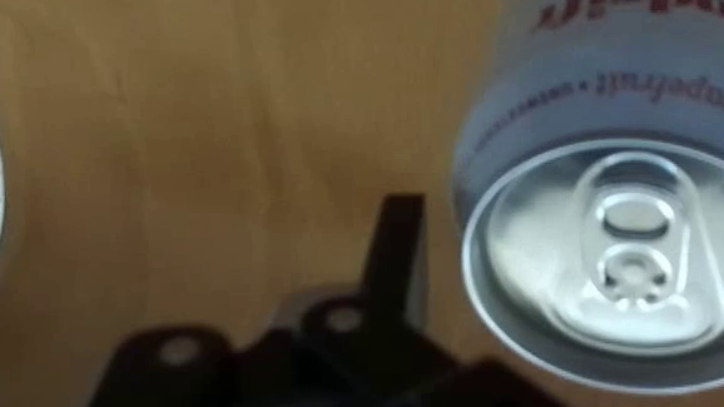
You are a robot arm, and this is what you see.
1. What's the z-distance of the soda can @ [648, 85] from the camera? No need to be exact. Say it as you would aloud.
Fourteen centimetres.
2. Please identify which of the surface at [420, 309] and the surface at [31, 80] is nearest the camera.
The surface at [420, 309].
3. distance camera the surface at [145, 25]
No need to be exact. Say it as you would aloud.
Twenty-eight centimetres.
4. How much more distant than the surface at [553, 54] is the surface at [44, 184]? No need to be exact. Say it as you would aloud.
Seventeen centimetres.
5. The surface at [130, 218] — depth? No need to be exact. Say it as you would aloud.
Thirty-three centimetres.
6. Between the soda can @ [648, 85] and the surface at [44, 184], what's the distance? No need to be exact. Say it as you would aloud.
Twenty-four centimetres.
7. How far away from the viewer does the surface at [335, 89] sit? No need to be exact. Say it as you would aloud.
Twenty-nine centimetres.
